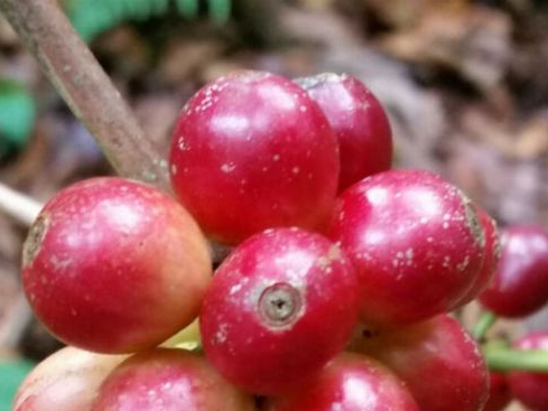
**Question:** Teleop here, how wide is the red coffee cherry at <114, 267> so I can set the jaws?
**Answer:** I'd say 1.3 cm.

